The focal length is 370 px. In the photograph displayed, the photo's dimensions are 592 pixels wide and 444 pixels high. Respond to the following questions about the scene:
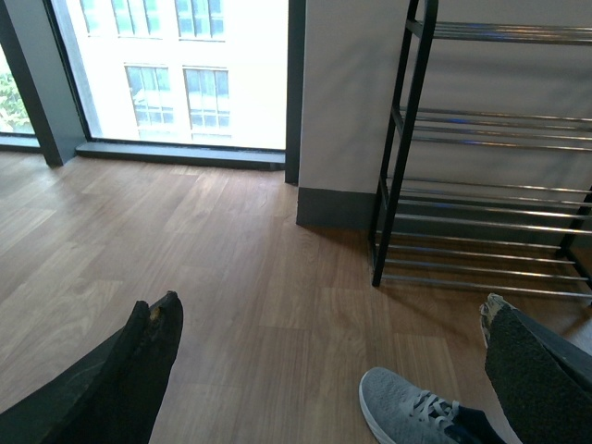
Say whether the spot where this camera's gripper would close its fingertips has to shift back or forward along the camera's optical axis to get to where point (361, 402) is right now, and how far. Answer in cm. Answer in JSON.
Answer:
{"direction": "forward", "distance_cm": 45.3}

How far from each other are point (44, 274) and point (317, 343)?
64.2cm

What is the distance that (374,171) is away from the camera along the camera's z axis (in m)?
0.884

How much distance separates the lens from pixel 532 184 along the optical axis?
85.1 centimetres

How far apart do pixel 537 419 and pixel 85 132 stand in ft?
5.441

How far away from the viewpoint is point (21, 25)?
113.6cm

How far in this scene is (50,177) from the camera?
1268 millimetres

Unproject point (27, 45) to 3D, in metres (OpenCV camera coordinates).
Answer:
(-0.852, -0.576, 1.162)

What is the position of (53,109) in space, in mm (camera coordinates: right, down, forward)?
(-848, -411, 1278)

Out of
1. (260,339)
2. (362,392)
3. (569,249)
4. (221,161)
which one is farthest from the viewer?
(221,161)

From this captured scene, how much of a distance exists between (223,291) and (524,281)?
674 mm

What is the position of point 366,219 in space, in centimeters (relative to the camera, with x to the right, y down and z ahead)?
(18.6, -2.0, 97.3)

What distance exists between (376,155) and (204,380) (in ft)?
1.951

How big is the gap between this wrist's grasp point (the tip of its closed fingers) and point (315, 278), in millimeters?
730

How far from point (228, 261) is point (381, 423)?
0.497 m

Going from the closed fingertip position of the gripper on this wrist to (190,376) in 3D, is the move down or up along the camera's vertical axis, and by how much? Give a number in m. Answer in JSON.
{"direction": "down", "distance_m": 0.234}

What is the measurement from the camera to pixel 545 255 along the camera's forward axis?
0.914 metres

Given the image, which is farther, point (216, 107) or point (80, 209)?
point (216, 107)

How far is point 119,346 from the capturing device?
0.074 metres

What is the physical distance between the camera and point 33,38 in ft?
3.871

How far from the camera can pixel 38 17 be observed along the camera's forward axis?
3.888 ft

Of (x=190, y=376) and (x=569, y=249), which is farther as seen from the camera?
(x=569, y=249)

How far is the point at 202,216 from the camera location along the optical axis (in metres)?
1.046

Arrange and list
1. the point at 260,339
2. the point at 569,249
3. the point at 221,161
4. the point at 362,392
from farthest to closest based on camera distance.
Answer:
the point at 221,161, the point at 569,249, the point at 260,339, the point at 362,392

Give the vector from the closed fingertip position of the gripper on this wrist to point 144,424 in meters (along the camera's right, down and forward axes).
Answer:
(-0.042, 0.022, -0.020)

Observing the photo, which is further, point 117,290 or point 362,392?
point 117,290

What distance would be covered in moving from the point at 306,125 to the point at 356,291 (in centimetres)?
38.9
